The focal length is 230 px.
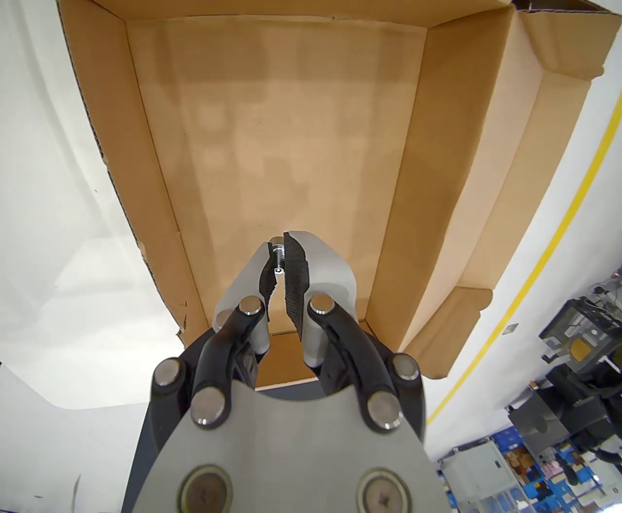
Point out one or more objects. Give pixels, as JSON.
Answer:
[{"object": "small silver bolt", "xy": [278, 256]}]

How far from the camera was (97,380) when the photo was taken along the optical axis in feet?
0.993

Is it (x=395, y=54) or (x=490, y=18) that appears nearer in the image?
(x=490, y=18)

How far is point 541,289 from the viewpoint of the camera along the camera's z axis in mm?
1610

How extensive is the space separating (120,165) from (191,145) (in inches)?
2.33

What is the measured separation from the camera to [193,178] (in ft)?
0.612

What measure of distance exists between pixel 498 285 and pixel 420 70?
6.124ft

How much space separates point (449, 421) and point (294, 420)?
172.01 inches

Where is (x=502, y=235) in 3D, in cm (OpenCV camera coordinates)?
(30.2, -1.6, 33.0)

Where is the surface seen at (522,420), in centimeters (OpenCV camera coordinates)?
(323.6, 251.8, 300.7)

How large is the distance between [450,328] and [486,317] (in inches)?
73.66

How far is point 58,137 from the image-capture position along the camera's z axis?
15.8 cm

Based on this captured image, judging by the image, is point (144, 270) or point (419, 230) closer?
point (419, 230)

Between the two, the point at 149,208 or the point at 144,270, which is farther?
the point at 144,270

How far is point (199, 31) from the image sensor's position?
140 mm

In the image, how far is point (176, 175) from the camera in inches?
7.20

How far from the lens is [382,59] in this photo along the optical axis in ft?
0.535

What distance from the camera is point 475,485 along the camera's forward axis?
3.648 m
